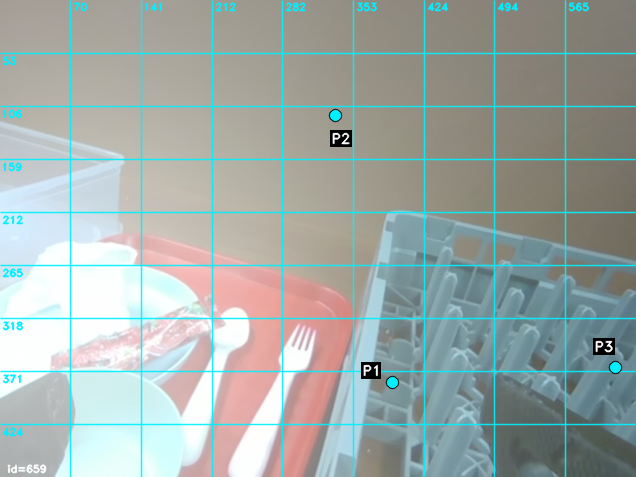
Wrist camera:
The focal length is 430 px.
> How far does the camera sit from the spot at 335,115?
around 58.6cm
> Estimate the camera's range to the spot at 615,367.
around 32.0cm
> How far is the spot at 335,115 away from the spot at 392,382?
around 37.5cm
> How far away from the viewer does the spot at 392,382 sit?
around 33.4cm
